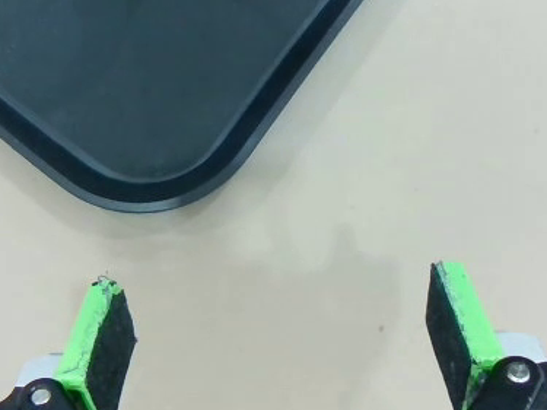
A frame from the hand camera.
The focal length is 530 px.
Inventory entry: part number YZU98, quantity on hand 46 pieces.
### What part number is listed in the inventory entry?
YZU98

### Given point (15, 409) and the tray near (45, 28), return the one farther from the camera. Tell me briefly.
Depth comparison of point (15, 409) and the tray near (45, 28): the farther is the tray near (45, 28).

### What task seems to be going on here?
Possibly reaching for a tray

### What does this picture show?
It shows the corner of an empty dark tray on a pale surface, with two green and black gripper fingers open below it.

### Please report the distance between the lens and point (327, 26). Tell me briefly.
In camera coordinates, point (327, 26) has a depth of 10.0 inches.

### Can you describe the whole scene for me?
A dark, empty tray with a raised rim and a rounded corner fills the upper left of the view, resting on a plain cream-coloured surface. At the bottom left and bottom right are two open gripper fingers with bright green edges and black pads. The rest of the surface is bare apart from faint shadows and a small dark speck.

